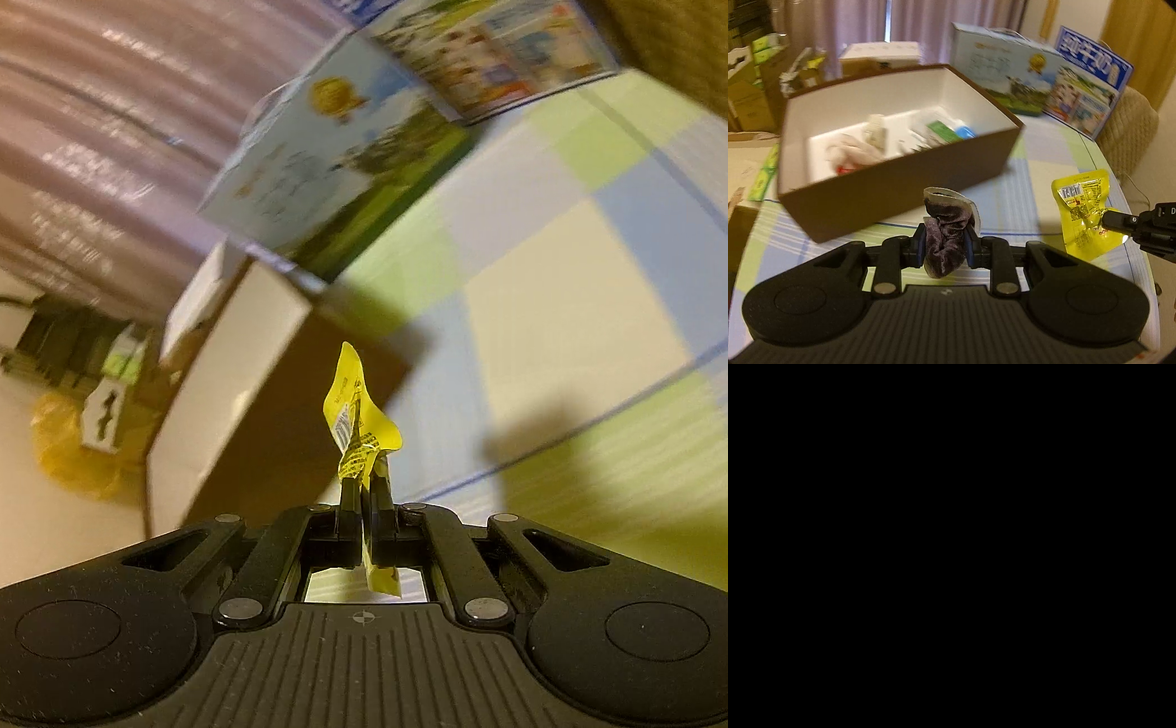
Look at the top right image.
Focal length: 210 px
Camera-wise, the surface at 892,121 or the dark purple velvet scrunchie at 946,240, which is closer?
The dark purple velvet scrunchie at 946,240 sits closer.
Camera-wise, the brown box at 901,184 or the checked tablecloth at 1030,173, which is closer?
The brown box sits closer.
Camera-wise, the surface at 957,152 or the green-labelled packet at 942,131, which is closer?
The surface at 957,152 sits closer.
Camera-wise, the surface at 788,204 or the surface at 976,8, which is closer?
The surface at 788,204 sits closer.
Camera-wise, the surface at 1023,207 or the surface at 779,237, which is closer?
The surface at 779,237 sits closer.
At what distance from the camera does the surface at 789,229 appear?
25.1cm.
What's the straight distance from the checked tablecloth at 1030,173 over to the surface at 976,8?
Close to 117.6cm.
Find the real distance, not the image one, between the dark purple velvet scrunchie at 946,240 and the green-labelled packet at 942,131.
24.8cm or so.
